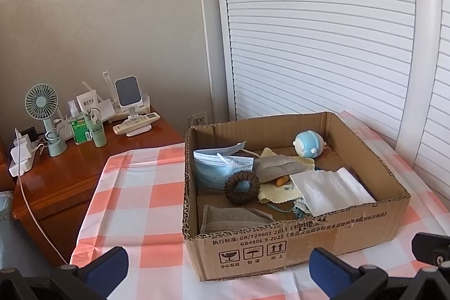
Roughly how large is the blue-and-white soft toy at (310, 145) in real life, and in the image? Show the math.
Actual span ≈ 4.9 cm
Edges: (295, 137), (322, 151)
Span in the image = √((322 - 295)² + (151 - 137)²) = 30 px
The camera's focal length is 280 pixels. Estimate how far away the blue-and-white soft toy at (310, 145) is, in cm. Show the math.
Depth = focal length × actual span / span in the image = 280 × 4.9 / 30 = 45.7 cm
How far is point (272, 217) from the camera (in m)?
0.34
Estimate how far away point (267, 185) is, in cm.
38.6
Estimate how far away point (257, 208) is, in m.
0.36
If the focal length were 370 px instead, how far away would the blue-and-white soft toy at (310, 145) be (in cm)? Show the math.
Depth = focal length × actual span / span in the image = 370 × 4.9 / 30 = 60.4 cm
